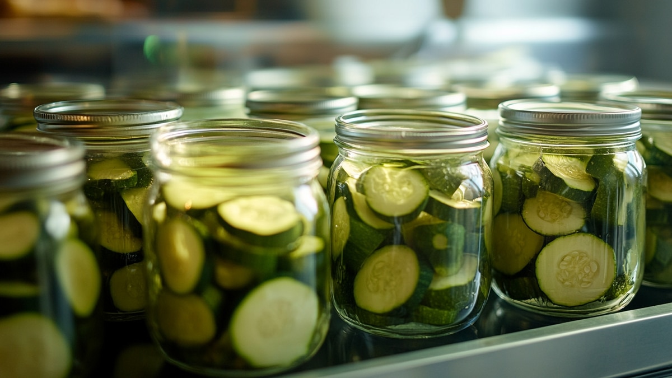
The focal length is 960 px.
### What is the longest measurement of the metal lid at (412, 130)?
about 0.082 metres

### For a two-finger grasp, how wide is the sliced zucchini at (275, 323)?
about 0.048 metres

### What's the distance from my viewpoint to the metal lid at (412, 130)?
about 0.506 metres

